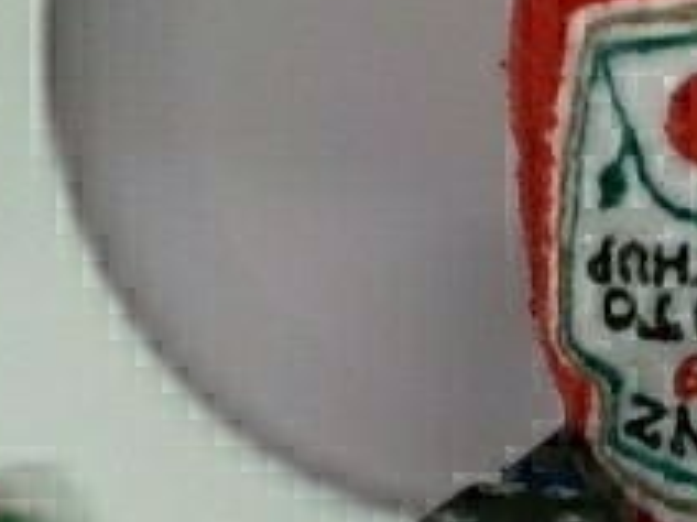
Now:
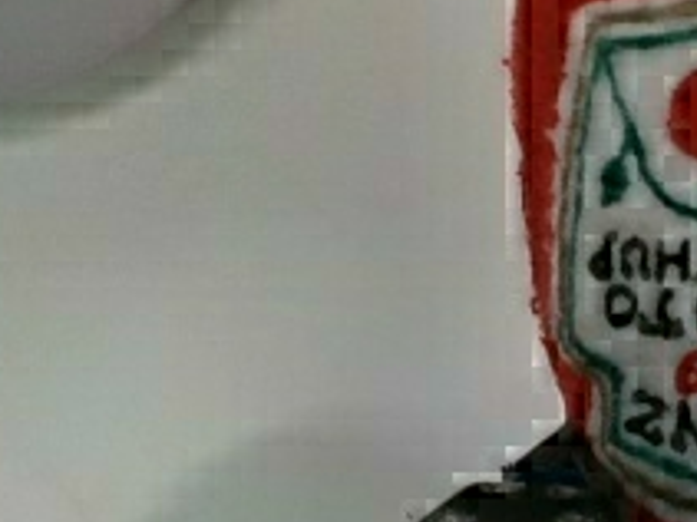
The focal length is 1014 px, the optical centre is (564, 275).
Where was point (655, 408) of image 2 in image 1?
moved
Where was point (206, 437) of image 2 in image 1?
out of view
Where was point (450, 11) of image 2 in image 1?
out of view
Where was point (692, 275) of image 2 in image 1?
moved
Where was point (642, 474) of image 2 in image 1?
moved
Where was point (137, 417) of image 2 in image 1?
out of view
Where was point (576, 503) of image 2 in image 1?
on the gripper
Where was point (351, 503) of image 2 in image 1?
out of view
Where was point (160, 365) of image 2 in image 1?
out of view
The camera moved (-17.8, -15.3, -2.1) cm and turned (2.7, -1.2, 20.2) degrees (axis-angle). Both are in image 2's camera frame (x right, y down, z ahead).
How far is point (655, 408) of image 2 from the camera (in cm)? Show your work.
Same point in image 1: it moved, so can't triangulate
Depth ~ 15.1 cm
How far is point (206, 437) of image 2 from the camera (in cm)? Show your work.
Same point in image 1: out of view, so can't triangulate
Depth ~ 29.4 cm
